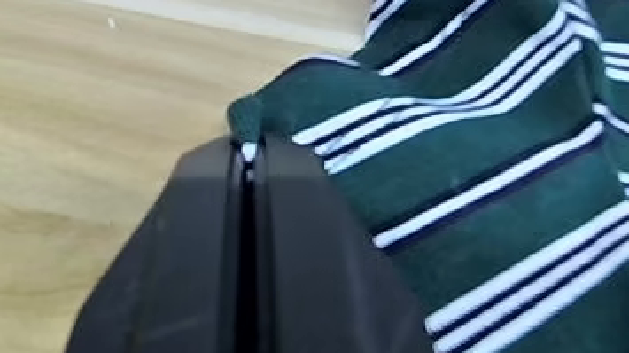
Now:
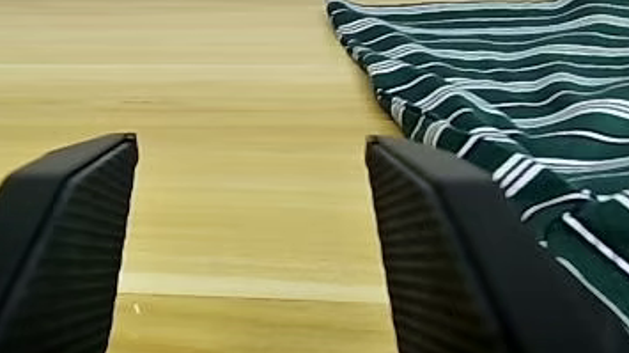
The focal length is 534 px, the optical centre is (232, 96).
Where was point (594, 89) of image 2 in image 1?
out of view
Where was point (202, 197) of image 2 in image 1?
out of view
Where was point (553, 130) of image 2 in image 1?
out of view
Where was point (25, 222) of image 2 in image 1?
on the gripper
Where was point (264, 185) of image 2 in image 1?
out of view
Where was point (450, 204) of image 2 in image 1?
on the gripper
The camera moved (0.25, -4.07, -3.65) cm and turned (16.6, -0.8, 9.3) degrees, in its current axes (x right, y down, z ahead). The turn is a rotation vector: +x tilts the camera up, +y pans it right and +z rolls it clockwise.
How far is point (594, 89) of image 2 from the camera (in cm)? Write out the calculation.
Same point in image 1: out of view, so can't triangulate
Estimated depth ≈ 24.0 cm
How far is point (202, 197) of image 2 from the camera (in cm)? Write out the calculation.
Same point in image 1: out of view, so can't triangulate
Estimated depth ≈ 20.7 cm
